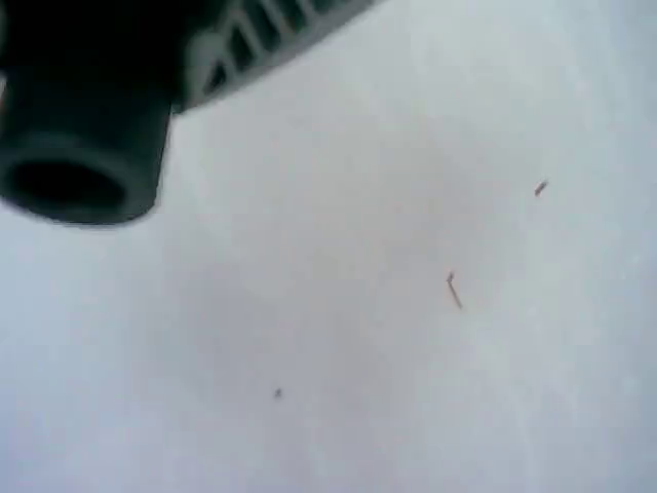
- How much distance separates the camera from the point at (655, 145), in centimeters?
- approximately 18.1 centimeters
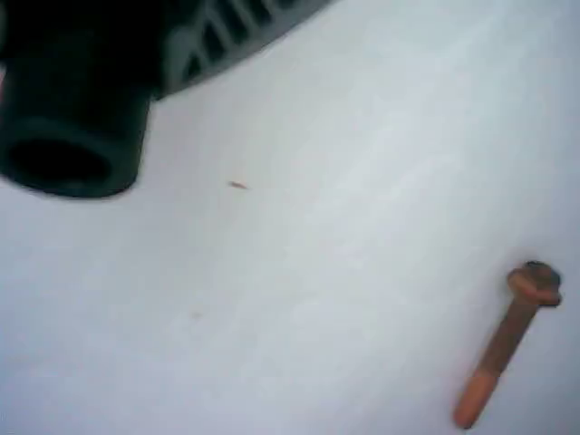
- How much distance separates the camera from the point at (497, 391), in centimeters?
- approximately 24.2 centimeters
